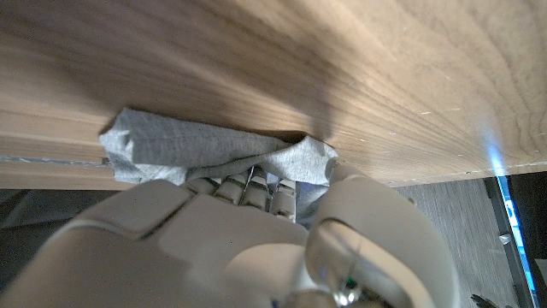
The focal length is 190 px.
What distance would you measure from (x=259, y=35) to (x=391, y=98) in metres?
0.089

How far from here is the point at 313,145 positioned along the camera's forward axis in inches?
5.27

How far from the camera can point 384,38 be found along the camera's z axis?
0.238 ft

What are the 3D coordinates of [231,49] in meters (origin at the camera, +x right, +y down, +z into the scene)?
(-0.015, -0.038, 0.072)

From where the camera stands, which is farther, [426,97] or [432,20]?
[426,97]

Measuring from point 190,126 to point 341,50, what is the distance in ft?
0.266

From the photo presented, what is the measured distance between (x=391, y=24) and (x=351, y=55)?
15mm

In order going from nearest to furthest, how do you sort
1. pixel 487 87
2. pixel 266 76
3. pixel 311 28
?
pixel 311 28 < pixel 266 76 < pixel 487 87

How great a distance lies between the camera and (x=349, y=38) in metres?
0.071

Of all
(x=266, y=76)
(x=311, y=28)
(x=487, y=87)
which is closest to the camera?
(x=311, y=28)

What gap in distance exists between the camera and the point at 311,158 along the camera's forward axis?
137mm

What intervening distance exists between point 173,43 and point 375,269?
0.300 feet

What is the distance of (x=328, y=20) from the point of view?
0.210 feet

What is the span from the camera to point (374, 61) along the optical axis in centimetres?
8.3

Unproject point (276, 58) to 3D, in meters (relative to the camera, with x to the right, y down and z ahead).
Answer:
(0.003, -0.038, 0.077)

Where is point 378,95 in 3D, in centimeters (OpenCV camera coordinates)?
(6.2, -3.3, 10.8)

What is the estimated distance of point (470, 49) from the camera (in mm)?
81

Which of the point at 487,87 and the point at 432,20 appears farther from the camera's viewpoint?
the point at 487,87

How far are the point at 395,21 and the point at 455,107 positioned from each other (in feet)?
0.352

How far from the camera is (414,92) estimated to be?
0.358 feet

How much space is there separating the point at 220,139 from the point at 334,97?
6.9 centimetres

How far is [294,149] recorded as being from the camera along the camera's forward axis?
0.126 meters

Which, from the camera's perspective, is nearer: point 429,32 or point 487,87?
point 429,32
